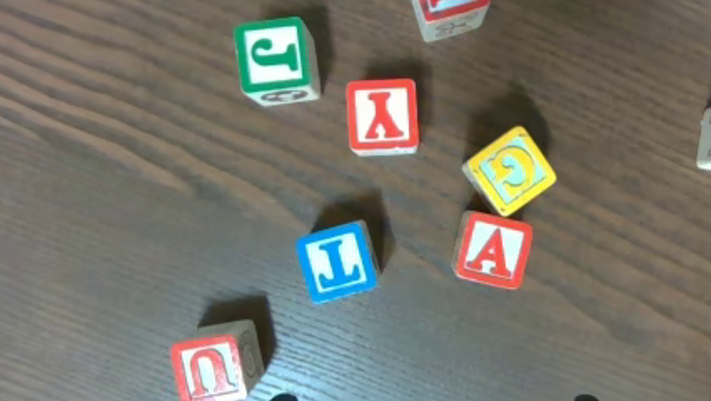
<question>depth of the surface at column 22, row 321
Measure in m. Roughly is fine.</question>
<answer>Roughly 0.29 metres.</answer>
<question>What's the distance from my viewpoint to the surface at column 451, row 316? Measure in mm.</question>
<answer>Roughly 267 millimetres.</answer>
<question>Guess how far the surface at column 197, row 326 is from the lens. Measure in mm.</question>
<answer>It's about 281 millimetres away.</answer>
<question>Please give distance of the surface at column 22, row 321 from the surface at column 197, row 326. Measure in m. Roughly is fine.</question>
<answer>0.09 metres or so.</answer>
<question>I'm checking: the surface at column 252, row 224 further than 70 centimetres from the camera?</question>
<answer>No.</answer>
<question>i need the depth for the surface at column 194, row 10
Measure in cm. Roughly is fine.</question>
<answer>Looks like 28 centimetres.</answer>
